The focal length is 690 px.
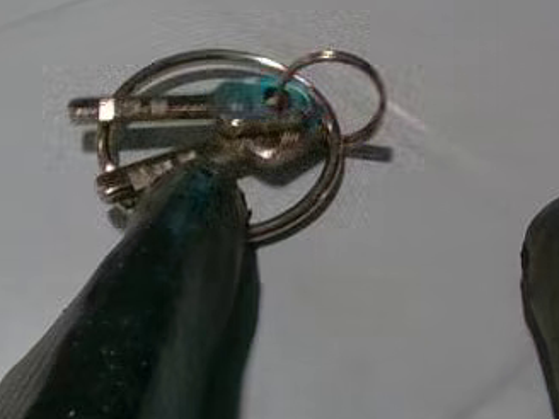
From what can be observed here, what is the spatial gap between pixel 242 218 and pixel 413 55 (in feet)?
0.20

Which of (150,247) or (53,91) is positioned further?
(53,91)

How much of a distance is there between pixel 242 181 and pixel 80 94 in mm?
37

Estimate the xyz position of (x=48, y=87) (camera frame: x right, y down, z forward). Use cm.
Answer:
(-4.4, -2.3, 13.3)

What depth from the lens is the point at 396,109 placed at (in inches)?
5.24

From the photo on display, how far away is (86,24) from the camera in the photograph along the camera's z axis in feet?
0.48

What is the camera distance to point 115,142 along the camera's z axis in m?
0.12

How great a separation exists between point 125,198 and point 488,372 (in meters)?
0.06

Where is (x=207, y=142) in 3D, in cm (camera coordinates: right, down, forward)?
(-1.3, -1.2, 12.2)

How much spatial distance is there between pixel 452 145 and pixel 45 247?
74mm

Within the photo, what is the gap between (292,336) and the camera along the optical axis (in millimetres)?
102

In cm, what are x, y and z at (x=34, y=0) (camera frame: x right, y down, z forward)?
(-5.2, -4.5, 14.9)

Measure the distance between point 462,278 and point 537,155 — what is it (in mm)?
34

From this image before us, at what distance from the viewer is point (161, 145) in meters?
0.12

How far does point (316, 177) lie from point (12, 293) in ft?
0.17

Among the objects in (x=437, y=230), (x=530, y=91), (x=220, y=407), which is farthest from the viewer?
(x=530, y=91)

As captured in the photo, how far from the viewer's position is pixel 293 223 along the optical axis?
0.12m

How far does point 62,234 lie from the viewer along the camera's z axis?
0.11 meters

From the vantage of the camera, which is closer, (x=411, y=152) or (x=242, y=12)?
(x=411, y=152)

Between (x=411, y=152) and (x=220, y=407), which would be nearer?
(x=220, y=407)

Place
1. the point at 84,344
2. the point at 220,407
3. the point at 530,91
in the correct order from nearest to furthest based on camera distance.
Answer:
1. the point at 84,344
2. the point at 220,407
3. the point at 530,91

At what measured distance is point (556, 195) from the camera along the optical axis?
12.2 centimetres

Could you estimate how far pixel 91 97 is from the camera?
121mm
